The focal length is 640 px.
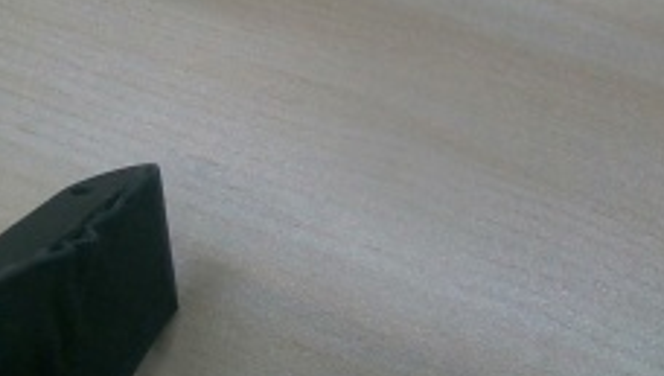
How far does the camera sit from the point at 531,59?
11.5 centimetres

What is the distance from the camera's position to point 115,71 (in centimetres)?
12.4

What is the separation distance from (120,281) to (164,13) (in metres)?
0.069

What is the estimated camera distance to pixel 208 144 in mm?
116

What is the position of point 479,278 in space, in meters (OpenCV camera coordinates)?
(0.024, 0.015, 0.102)

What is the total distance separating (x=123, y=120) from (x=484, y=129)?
2.58 inches

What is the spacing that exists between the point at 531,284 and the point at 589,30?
52 mm

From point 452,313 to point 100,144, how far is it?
6.9 cm

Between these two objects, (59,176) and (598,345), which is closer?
(598,345)

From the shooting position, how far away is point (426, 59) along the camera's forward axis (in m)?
0.117

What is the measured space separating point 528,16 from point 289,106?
50mm

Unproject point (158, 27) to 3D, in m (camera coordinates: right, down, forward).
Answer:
(-0.033, -0.031, 0.127)

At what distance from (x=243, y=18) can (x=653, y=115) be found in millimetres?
80

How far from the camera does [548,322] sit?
0.321 ft

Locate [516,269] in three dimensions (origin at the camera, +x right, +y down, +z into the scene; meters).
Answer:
(0.030, 0.013, 0.102)

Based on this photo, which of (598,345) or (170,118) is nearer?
(598,345)

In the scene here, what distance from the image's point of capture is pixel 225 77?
121 mm

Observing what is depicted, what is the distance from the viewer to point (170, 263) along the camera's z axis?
88mm

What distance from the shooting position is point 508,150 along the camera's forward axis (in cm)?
10.9

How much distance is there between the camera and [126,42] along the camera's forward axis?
0.127 m
